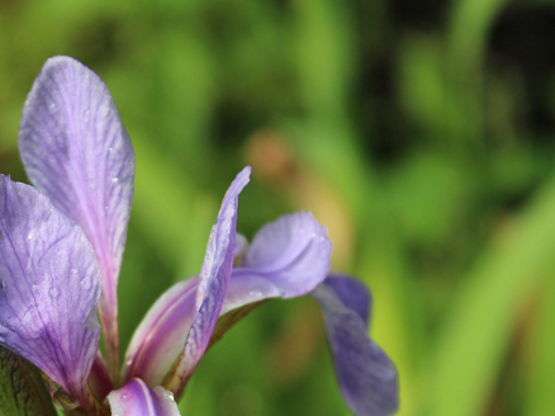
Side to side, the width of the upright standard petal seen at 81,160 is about 0.6 inches.
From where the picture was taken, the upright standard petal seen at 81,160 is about 7.2 inches away.
